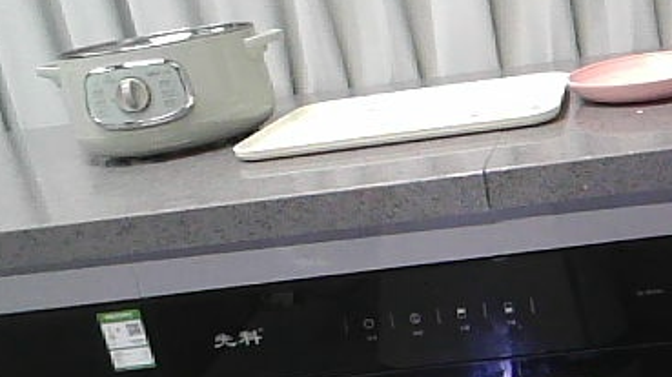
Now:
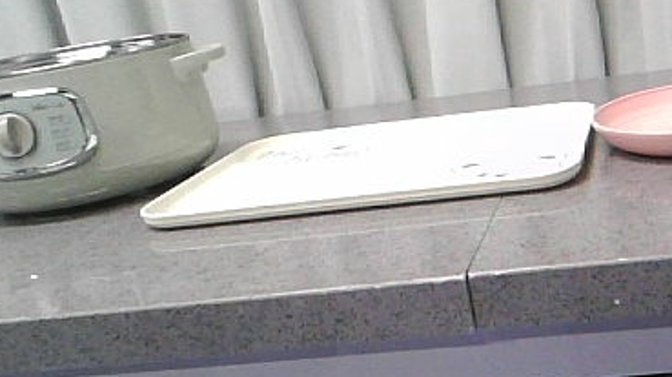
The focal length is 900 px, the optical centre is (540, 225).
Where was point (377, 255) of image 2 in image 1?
[418, 166]
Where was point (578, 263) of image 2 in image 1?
[558, 160]
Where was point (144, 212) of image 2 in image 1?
[237, 148]
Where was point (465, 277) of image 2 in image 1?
[482, 172]
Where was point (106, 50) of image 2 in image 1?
[188, 34]
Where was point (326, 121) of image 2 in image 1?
[352, 95]
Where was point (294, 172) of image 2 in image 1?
[340, 125]
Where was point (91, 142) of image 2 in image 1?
[190, 101]
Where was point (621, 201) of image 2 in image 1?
[589, 129]
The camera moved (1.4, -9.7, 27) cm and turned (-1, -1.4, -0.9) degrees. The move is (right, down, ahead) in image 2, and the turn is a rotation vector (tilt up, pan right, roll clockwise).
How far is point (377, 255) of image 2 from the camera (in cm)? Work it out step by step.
Match in image 1: (418, 166)
Lens distortion: small
With the camera's turn undone = (418, 166) rotated by (1, 1.4, 0.9) degrees = (441, 149)
Shift in y = 149 − 255 = -106 px
Pixels from centre = 149 − 225 = -76 px
Depth = (focal length × move down − pixels from centre × move ahead) ÷ shift = (900 × (-9.7) − (-76) × 27) ÷ (-106) = (-8730 − (-2052)) ÷ (-106) = -6678 ÷ (-106) = 63.0 cm
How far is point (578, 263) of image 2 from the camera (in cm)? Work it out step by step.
Match in image 1: (558, 160)
Lens distortion: small
With the camera's turn undone = (558, 160) rotated by (1, 1.4, 0.9) degrees = (581, 145)
Shift in y = 145 − 263 = -118 px
Pixels from centre = 145 − 225 = -80 px
Depth = (focal length × move down − pixels from centre × move ahead) ÷ shift = (900 × (-9.7) − (-80) × 27) ÷ (-118) = (-8730 − (-2160)) ÷ (-118) = -6570 ÷ (-118) = 55.7 cm
